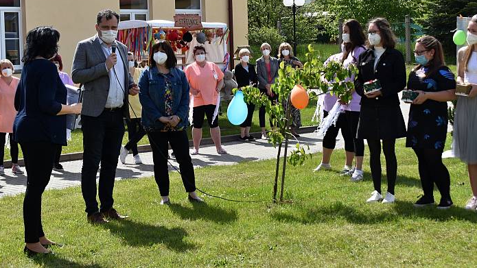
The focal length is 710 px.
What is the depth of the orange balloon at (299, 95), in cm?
745.3
